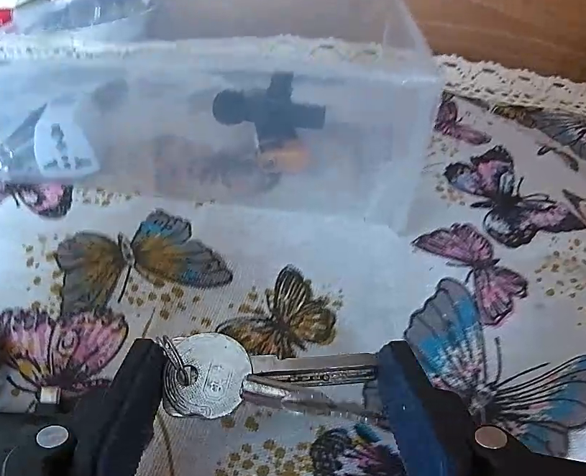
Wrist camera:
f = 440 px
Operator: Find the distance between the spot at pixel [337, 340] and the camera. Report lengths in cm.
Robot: Roughly 15.6 centimeters.
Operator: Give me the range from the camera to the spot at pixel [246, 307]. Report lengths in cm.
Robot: Maybe 16.4 centimeters.
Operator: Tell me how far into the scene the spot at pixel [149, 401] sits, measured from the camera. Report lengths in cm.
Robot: Its depth is about 9.7 centimeters.
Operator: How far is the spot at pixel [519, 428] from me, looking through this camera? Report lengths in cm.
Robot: Depth: 12.1 centimeters.
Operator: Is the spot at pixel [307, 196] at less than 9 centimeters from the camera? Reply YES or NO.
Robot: NO.
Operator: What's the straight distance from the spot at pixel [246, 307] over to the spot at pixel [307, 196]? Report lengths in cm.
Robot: I'd say 6.0 centimeters.
